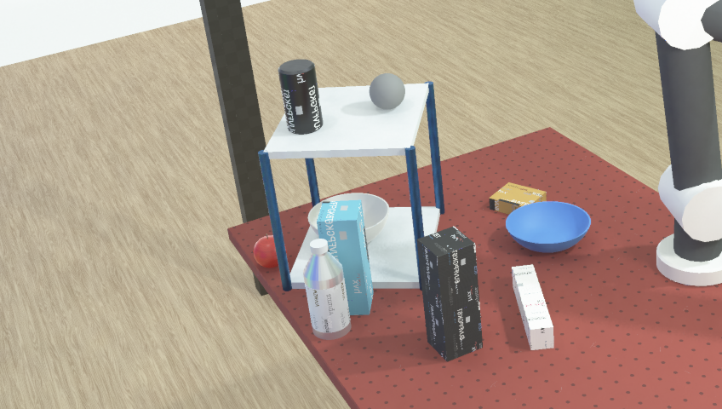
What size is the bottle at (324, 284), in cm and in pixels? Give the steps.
Real size ≈ 18.4 cm
Edge pixels: (317, 239), (334, 339)
Size in pixels = sqrt((334 - 317)^2 + (339 - 239)^2) = 101 px
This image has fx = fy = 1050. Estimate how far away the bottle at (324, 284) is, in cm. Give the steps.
Distance from the camera = focal length * real size / size in pixels = 1050 * 18.4 / 101 = 191.3 cm
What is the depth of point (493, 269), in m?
1.954
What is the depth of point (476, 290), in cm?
169.2
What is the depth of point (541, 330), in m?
1.708
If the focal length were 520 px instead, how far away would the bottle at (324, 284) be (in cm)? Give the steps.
Distance from the camera = focal length * real size / size in pixels = 520 * 18.4 / 101 = 94.7 cm
